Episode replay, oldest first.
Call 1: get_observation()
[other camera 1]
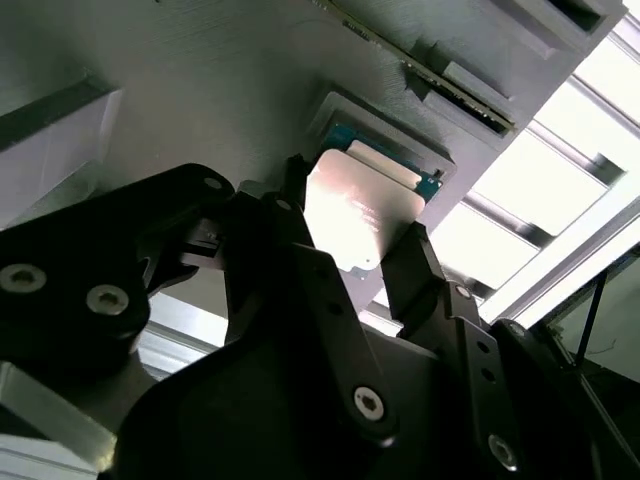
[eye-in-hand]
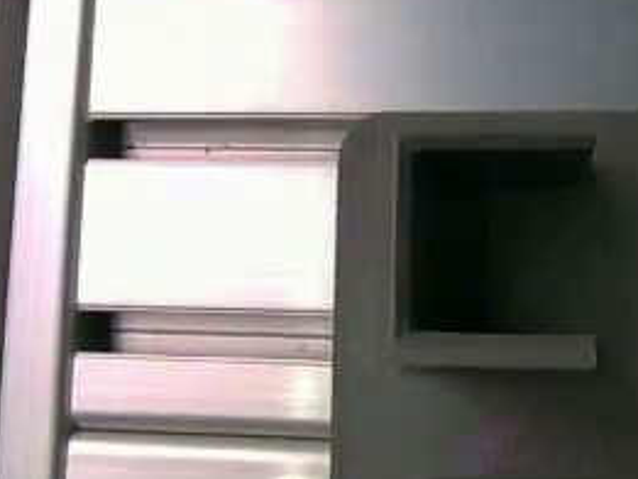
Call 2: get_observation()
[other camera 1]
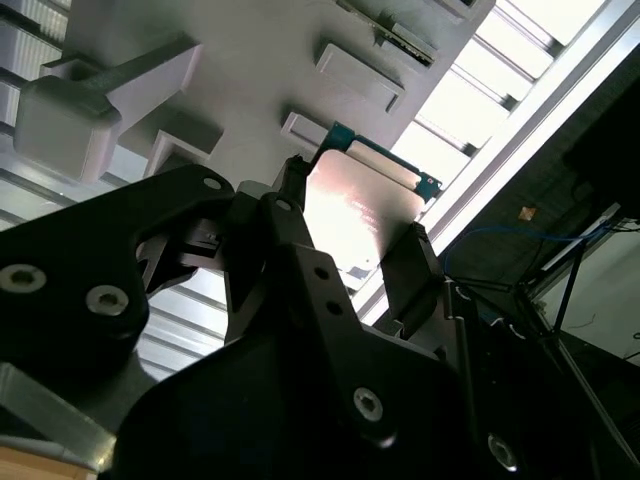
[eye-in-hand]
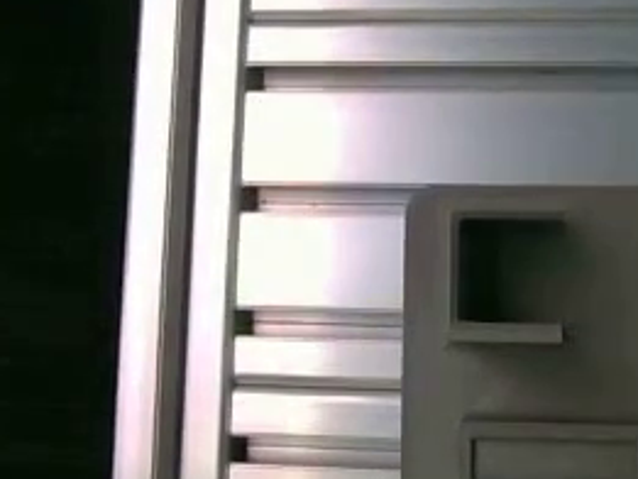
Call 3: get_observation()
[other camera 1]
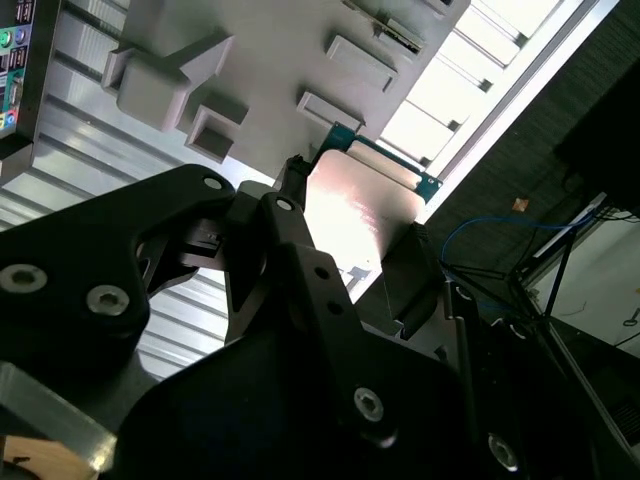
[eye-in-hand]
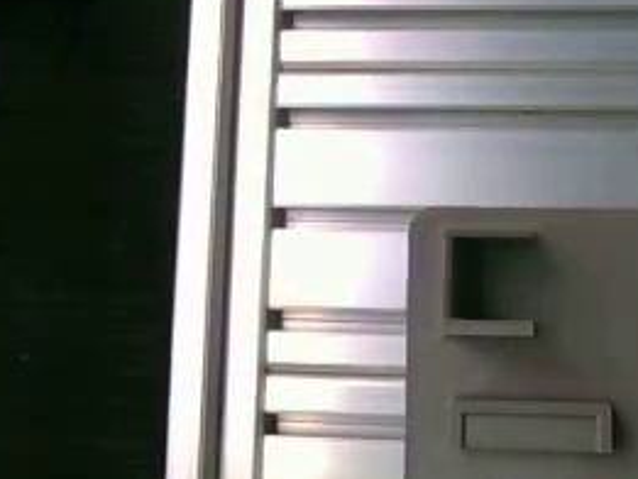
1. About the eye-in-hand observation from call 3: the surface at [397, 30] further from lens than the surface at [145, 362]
No.
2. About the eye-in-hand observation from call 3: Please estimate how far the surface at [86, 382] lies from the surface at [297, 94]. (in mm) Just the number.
925
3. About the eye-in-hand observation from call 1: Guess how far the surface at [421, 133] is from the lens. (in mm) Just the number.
150
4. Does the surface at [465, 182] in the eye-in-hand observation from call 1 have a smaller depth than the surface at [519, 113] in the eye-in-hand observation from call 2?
Yes.
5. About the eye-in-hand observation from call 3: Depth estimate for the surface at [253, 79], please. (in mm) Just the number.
389
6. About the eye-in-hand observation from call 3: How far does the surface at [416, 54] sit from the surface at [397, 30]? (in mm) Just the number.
13
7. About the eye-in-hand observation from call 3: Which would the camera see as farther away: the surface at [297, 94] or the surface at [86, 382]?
surface at [86, 382]
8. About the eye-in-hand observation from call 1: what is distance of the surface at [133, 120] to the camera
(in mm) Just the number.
205
